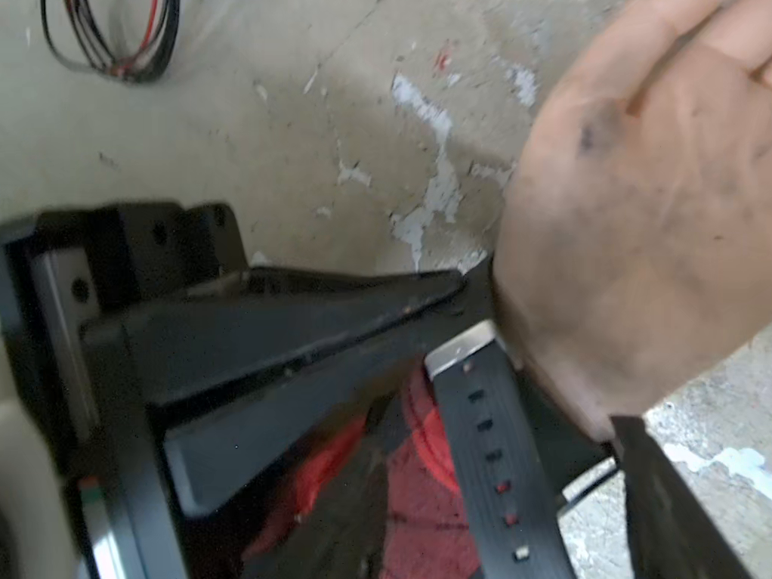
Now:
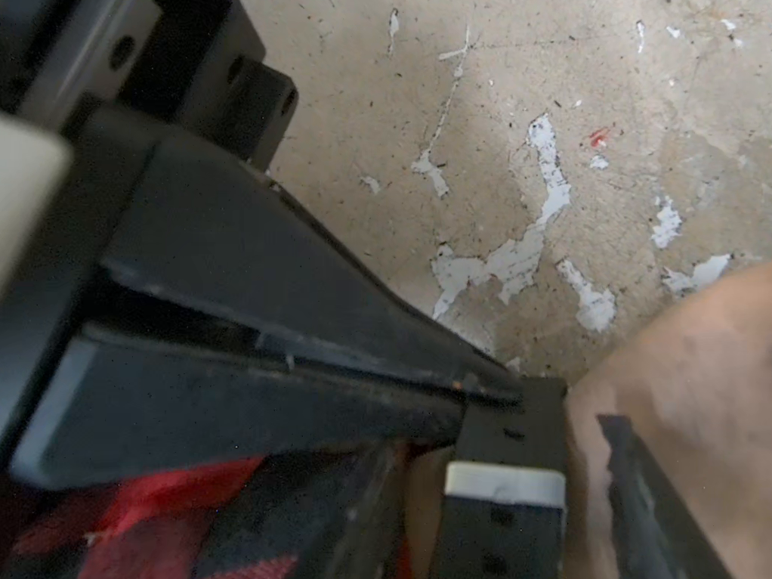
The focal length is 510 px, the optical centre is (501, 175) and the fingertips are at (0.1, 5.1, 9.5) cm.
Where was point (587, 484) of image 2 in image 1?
[518, 309]
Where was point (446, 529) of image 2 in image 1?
[440, 395]
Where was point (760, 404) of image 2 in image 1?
[591, 185]
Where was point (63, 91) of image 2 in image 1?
[61, 338]
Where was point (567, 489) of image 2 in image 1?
[499, 323]
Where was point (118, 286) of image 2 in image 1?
[163, 406]
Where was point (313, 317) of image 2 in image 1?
[285, 340]
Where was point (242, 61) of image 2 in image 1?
[160, 225]
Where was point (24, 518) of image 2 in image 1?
[233, 534]
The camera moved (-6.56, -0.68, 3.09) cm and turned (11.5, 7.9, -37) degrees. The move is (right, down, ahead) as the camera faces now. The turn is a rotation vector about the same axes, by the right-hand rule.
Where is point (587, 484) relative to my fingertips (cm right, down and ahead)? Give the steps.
Match in image 1: (518, 309)
Lens distortion: small
Without the rotation = (518, 309) rotated by (-11.5, -7.9, 37) degrees = (325, 380)
Parallax in x = 325 - 587 = -262 px
Pixels from centre = 325 - 501 = -176 px
Depth = (focal length * move right - pixels from centre * move ahead) / parallax = (510 * (-6.56) - (-176) * 3.09) / (-262) = (-3345.6 - (-543.84)) / (-262) = -2801.76 / (-262) = 10.7 cm
Right of the camera ~ 1.8 cm
Down from the camera ~ 6.1 cm
Offset = (right, down, depth) - fingertips = (1.8, 6.1, 10.7) - (0.1, 5.1, 9.5) = (1.7, 1.0, 1.2) cm
Is that point where the fingertips would close? maybe
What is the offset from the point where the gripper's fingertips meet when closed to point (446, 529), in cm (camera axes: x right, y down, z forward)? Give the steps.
Match in image 1: (440, 395)
Lens distortion: small
Without the rotation = (440, 395) rotated by (-11.5, -7.9, 37) degrees = (186, 414)
Parallax in x = 186 - 446 = -260 px
Pixels from centre = 186 - 501 = -315 px
Depth = (focal length * move right - pixels from centre * move ahead) / parallax = (510 * (-6.56) - (-315) * 3.09) / (-260) = (-3345.6 - (-973.35)) / (-260) = -2372.25 / (-260) = 9.1 cm
Right of the camera ~ -1.0 cm
Down from the camera ~ 5.9 cm
Offset = (right, down, depth) - fingertips = (-1.0, 5.9, 9.1) - (0.1, 5.1, 9.5) = (-1.1, 0.8, -0.4) cm
Is that point where the fingertips would close? yes
